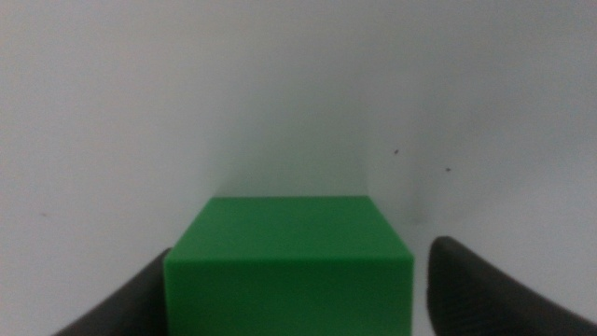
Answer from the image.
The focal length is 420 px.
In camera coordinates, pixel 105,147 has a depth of thirteen centimetres.
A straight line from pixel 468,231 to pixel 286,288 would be seven centimetres long.
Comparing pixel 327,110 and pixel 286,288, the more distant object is pixel 327,110.
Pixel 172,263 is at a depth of nine centimetres.
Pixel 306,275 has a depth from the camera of nine centimetres.
